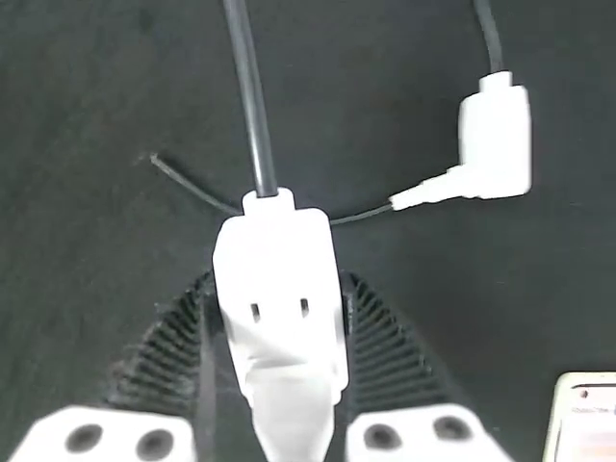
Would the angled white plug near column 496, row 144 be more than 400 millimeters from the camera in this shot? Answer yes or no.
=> No.
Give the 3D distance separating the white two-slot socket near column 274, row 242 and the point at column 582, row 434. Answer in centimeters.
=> 24.6
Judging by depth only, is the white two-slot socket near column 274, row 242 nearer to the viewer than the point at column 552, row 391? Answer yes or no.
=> Yes.
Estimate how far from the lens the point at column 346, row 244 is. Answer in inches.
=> 8.9
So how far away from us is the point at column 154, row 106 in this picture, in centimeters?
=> 20.7
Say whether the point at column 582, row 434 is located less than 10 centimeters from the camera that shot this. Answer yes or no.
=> No.
